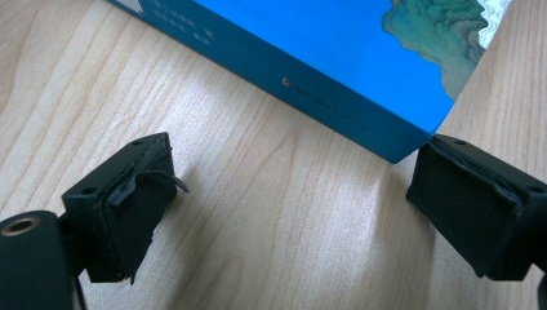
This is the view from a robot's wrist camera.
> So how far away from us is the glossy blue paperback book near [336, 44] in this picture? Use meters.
approximately 0.086 meters
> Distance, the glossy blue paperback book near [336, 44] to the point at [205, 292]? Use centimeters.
approximately 8.7 centimeters
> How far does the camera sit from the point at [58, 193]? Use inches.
approximately 3.9 inches
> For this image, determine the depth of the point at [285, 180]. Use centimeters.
approximately 10.1 centimeters
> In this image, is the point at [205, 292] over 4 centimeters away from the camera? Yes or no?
yes
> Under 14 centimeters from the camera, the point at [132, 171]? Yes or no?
yes
